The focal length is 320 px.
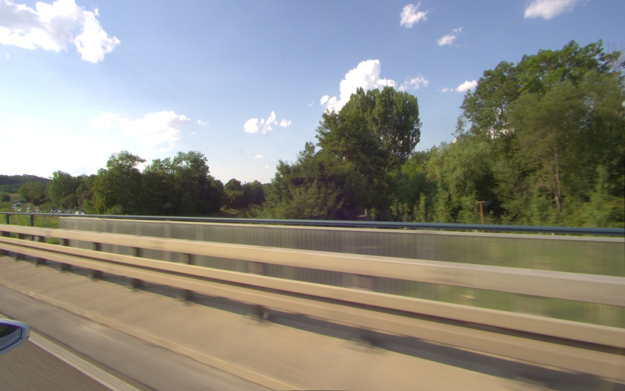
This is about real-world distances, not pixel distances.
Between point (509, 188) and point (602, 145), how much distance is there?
10.5 m

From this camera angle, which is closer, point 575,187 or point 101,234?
point 101,234

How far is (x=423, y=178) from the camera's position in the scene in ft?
151

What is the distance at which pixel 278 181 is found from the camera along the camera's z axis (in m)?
27.4

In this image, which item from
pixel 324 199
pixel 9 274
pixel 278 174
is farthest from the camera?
pixel 278 174

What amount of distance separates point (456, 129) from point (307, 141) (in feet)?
105

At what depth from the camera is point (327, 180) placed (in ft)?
87.0

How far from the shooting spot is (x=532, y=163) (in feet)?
128

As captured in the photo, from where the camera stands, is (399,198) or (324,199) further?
(399,198)

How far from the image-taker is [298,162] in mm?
27109

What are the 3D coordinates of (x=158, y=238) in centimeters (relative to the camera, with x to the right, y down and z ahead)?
(-226, 52, 467)

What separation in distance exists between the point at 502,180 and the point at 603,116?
12251 millimetres

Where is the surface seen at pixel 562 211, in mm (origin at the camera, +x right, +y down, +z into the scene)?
(25082, 1000, 32113)

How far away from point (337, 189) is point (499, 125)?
30.3 m

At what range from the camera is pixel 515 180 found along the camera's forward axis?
116ft

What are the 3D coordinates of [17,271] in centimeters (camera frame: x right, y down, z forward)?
(-558, 128, 604)

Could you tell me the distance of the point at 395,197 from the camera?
4062cm

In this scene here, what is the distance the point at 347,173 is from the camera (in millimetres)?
28228

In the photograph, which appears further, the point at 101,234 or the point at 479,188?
the point at 479,188

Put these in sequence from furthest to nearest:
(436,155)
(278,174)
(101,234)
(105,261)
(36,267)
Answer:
1. (436,155)
2. (278,174)
3. (36,267)
4. (101,234)
5. (105,261)

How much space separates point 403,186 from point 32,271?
3910cm

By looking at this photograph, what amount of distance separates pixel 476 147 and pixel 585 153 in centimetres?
1095

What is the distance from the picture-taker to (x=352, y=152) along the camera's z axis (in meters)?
41.4
